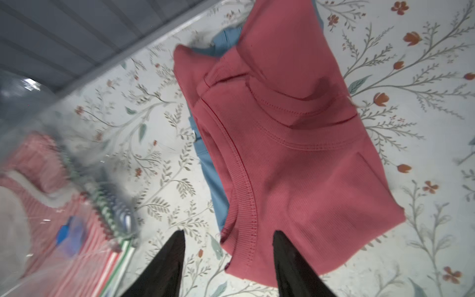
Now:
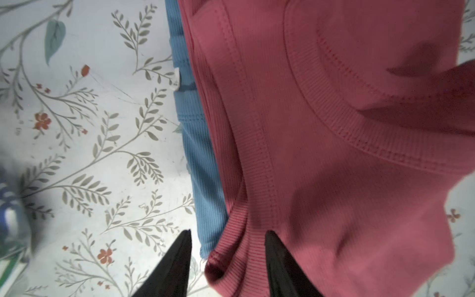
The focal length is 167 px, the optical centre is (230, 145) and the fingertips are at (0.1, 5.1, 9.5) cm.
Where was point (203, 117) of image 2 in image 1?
[207, 151]
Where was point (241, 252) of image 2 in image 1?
[237, 224]
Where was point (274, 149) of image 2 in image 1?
[244, 160]
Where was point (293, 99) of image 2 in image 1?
[250, 130]
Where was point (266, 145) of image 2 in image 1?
[240, 158]
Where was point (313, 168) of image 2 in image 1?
[269, 165]
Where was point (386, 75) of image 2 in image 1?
[300, 103]
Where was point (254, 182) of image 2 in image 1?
[236, 180]
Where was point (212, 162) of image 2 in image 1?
[217, 176]
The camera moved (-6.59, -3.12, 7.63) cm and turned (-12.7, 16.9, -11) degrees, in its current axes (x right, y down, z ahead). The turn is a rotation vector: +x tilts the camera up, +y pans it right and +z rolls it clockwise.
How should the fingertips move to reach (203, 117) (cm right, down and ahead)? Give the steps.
Same point in image 1: (207, 151)
Lens distortion: small
Corrected for the turn = (207, 151) rotated by (12.7, -16.9, 11) degrees = (155, 102)
Shift in x = 155 − 203 = -48 px
Pixels from centre = 155 − 230 = -75 px
Depth = (focal length × move right − pixels from centre × move ahead) ÷ shift = (167 × (-6.59) − (-75) × 7.63) ÷ (-48) = (-1100.53 − (-572.25)) ÷ (-48) = -528.28 ÷ (-48) = 11.0 cm
Right of the camera = (x − centre x) × depth ÷ focal length = (203 − 230) × 11.0 ÷ 167 = -1.8 cm
Down from the camera = (y − centre y) × depth ÷ focal length = (117 − 145) × 11.0 ÷ 167 = -1.8 cm
From the fingertips = (right, down, depth) − fingertips = (-1.8, -1.8, 11.0) − (0.1, 5.1, 9.5) = (-1.9, -6.9, 1.5) cm
Between the fingers? no
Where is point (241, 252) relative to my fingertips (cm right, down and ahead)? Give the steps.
Same point in image 1: (237, 224)
Lens distortion: small
Corrected for the turn = (237, 224) rotated by (12.7, -16.9, 11) degrees = (177, 180)
Shift in y = 180 − 252 = -72 px
Pixels from centre = 180 − 145 = 35 px
Depth = (focal length × move down − pixels from centre × move ahead) ÷ shift = (167 × (-3.12) − 35 × 7.63) ÷ (-72) = (-521.04 − 267.05) ÷ (-72) = -788.09 ÷ (-72) = 10.9 cm
Right of the camera ≈ 0.7 cm
Down from the camera ≈ 6.5 cm
From the fingertips = (right, down, depth) − fingertips = (0.7, 6.5, 10.9) − (0.1, 5.1, 9.5) = (0.6, 1.4, 1.4) cm
Between the fingers? no
